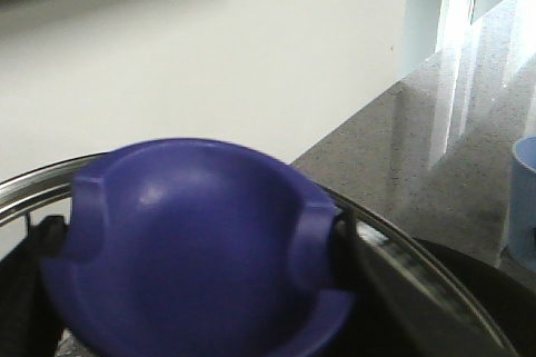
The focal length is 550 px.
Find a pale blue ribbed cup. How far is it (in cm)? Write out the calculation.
Position in the image: (532, 171)
Opposite edges: (530, 136), (530, 269)
Span in pixels = 269 - 136 = 133 px
Real span: about 11.9 cm
Distance from the camera = focal length * real span / span in pixels = 550 * 11.9 / 133 = 49.2 cm
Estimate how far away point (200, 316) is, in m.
0.10
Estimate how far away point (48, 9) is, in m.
0.36
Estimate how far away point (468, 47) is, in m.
0.98
